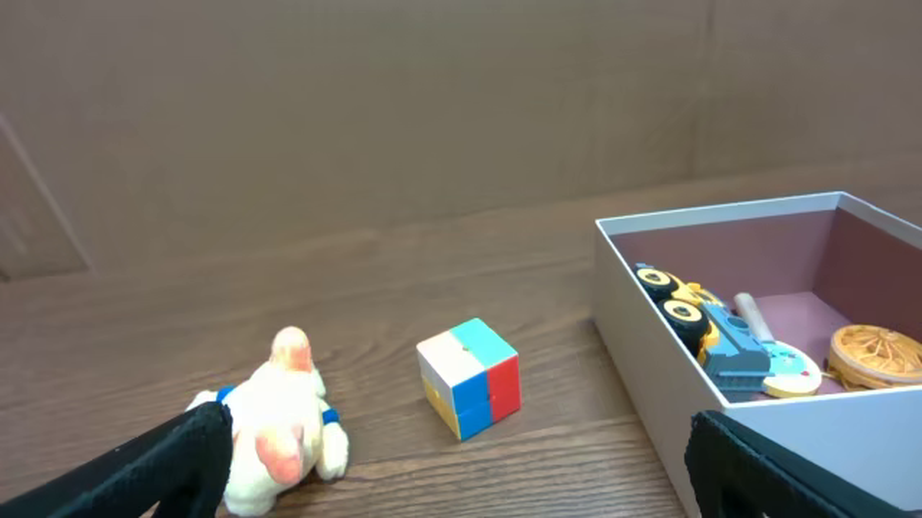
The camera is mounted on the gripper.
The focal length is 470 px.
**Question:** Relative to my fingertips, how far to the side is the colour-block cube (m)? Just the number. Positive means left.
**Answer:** -0.005

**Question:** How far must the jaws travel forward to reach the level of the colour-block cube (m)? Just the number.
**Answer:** 0.164

